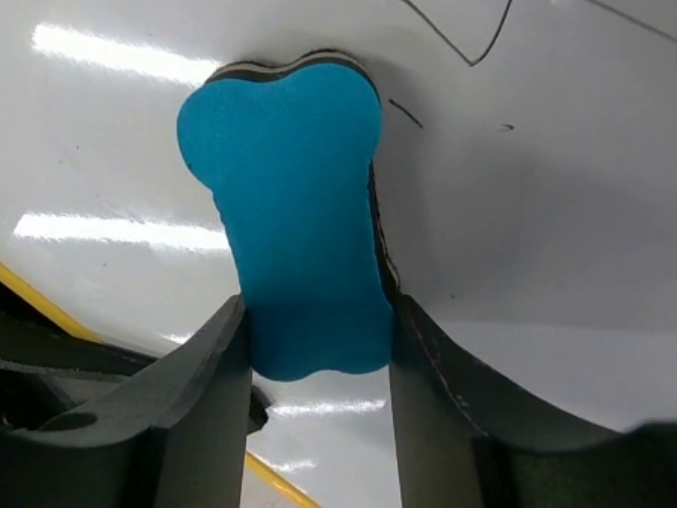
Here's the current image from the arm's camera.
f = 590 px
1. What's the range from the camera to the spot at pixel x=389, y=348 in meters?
0.138 metres
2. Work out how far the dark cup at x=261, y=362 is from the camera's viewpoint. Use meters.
The camera can't see the dark cup from here.
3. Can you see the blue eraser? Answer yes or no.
Yes
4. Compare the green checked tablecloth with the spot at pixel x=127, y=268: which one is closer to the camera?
I can't tell, because I don't see any green checked tablecloth.
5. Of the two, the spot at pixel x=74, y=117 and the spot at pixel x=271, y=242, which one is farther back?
The spot at pixel x=74, y=117
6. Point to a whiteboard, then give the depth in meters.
x=567, y=247, 0.154 metres
